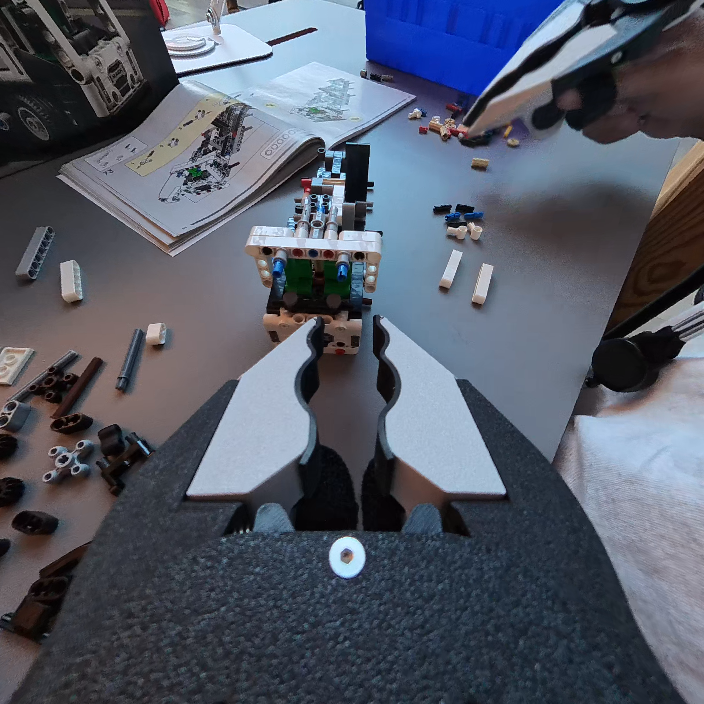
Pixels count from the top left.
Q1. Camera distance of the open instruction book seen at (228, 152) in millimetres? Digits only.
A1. 287

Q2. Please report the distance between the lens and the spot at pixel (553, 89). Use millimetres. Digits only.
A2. 226

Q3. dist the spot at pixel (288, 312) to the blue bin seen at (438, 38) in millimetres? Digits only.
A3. 461

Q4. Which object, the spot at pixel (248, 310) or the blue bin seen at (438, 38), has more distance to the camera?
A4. blue bin seen at (438, 38)

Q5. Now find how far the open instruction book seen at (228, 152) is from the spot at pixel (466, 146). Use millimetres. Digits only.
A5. 257

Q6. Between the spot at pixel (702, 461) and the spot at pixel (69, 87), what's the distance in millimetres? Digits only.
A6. 527

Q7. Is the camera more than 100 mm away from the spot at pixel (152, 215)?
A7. Yes

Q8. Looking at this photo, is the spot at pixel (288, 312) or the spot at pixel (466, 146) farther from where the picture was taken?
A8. spot at pixel (466, 146)

